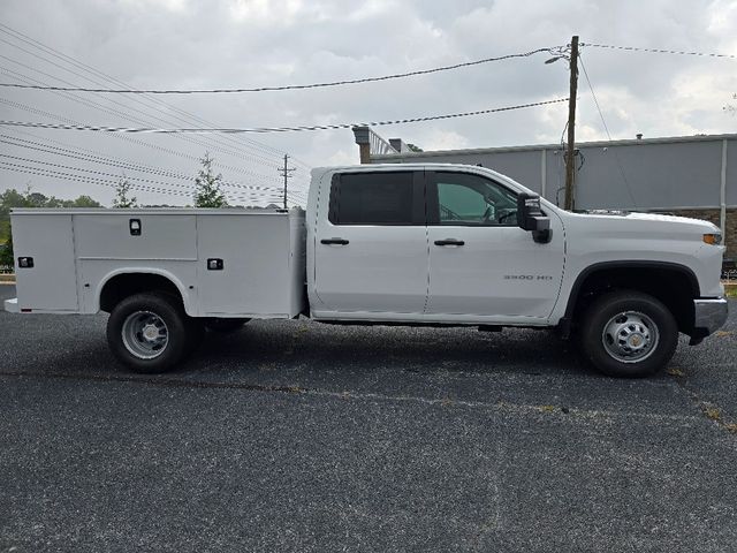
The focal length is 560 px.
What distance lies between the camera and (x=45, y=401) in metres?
4.87

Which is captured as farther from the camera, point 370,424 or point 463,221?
point 463,221

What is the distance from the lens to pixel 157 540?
279 cm

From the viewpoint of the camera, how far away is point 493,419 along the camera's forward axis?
14.1 feet

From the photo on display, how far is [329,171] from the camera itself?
565 centimetres

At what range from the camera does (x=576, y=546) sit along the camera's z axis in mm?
2711

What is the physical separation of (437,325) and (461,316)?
0.28m

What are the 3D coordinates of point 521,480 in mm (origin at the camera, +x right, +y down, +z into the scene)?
(917, 1228, 3365)

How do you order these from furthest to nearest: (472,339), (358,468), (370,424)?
(472,339)
(370,424)
(358,468)

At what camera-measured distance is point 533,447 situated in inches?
150

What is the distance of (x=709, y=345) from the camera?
673 centimetres

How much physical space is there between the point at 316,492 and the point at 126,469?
1.28m

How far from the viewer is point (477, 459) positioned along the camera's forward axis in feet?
12.0

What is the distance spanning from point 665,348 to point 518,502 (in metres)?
2.87

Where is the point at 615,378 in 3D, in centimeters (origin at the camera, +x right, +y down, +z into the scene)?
(233, 96, 529)

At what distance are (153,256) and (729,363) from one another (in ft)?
19.7

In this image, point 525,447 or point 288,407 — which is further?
point 288,407

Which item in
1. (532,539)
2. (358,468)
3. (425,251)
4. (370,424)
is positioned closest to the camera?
(532,539)

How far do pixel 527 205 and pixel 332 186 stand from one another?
1.91 meters

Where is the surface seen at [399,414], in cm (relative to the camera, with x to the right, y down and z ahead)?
(24, 109, 444)

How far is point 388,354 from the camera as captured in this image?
6.37 m

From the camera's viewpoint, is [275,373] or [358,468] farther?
[275,373]

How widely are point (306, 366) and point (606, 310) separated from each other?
3.00 meters
